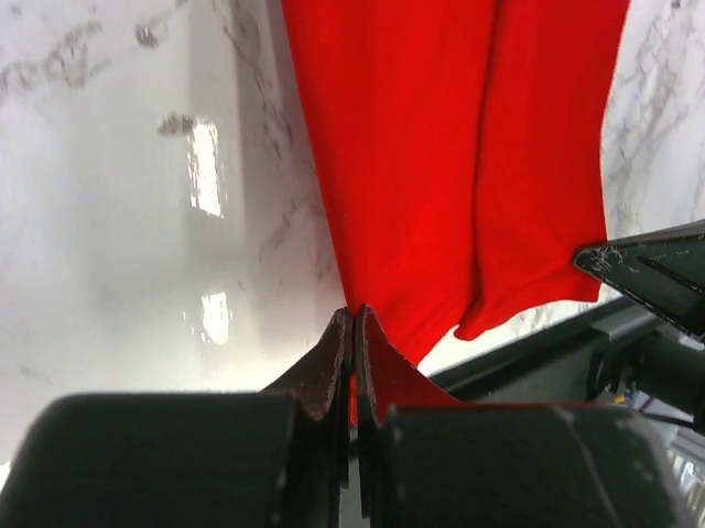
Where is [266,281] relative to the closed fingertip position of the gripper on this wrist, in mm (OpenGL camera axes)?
(-35, 13, -22)

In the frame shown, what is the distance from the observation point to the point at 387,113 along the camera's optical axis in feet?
0.558

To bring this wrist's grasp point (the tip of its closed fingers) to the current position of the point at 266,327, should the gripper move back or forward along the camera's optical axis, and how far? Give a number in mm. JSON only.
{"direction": "forward", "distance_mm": 29}

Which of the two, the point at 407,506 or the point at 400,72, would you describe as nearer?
the point at 407,506

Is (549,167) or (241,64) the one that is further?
(549,167)

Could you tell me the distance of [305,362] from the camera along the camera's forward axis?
97 millimetres

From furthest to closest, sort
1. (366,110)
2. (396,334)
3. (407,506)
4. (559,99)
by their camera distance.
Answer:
1. (559,99)
2. (396,334)
3. (366,110)
4. (407,506)

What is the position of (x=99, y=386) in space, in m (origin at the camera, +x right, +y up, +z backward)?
(-0.089, -0.041, -0.146)

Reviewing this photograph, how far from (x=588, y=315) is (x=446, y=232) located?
0.751 feet

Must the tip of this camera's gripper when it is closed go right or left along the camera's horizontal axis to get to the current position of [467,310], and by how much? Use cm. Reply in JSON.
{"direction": "right", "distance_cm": 6.2}

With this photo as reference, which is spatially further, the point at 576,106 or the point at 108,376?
the point at 576,106

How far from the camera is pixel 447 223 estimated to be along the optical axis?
0.208 metres

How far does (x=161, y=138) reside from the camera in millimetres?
134

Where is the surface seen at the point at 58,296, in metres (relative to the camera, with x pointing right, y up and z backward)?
(-0.092, -0.009, -0.131)

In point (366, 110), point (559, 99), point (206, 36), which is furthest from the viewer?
point (559, 99)

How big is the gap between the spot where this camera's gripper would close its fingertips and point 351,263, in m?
0.031

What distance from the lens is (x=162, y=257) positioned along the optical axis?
0.145 metres

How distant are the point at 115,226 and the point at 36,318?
0.036 metres

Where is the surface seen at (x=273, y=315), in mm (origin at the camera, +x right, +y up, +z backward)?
(-35, -20, -179)

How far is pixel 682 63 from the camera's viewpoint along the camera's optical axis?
12.65 inches

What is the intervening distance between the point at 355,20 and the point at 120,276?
0.119 metres

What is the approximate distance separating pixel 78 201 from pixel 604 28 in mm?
267

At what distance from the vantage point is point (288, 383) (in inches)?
3.30

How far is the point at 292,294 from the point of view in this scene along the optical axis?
181 mm

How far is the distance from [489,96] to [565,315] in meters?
0.205

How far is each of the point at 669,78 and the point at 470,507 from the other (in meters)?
0.395

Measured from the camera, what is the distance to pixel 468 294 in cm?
23.6
